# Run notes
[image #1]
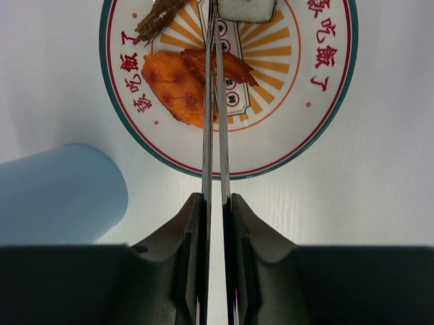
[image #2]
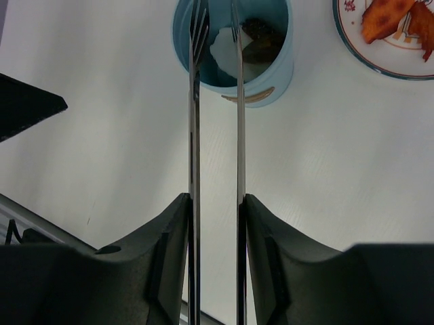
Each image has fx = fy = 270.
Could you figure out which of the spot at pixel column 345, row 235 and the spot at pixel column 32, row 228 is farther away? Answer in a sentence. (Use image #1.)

Between the spot at pixel column 32, row 228 and the spot at pixel column 345, row 235, the one that lies farther from the camera is the spot at pixel column 345, row 235.

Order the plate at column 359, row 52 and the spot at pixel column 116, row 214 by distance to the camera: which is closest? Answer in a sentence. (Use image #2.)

Comparing how far the plate at column 359, row 52 and the spot at pixel column 116, row 214 are from the camera, the nearer is the plate at column 359, row 52.

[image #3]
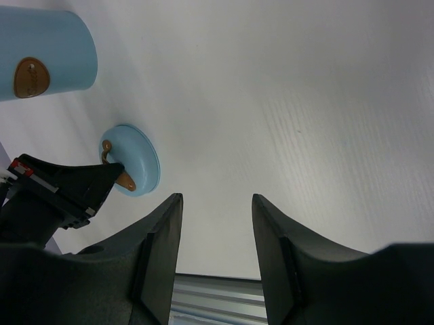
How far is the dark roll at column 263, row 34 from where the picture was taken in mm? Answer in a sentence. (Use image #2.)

The dark roll at column 263, row 34 is at a depth of 295 mm.

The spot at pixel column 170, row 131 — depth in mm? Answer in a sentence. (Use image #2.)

From where the picture was taken, the spot at pixel column 170, row 131 is about 410 mm away.

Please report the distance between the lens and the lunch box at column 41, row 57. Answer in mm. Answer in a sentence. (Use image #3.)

The estimated depth of the lunch box at column 41, row 57 from the camera is 303 mm.

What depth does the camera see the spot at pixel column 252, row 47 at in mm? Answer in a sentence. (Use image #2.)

The estimated depth of the spot at pixel column 252, row 47 from the camera is 298 mm.

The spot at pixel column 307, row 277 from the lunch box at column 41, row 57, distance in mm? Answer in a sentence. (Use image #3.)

Taking depth into account, the spot at pixel column 307, row 277 and the lunch box at column 41, row 57 are 365 mm apart.

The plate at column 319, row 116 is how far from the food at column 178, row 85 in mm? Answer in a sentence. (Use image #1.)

distance from the food at column 178, row 85 to the plate at column 319, row 116 is roughly 114 mm

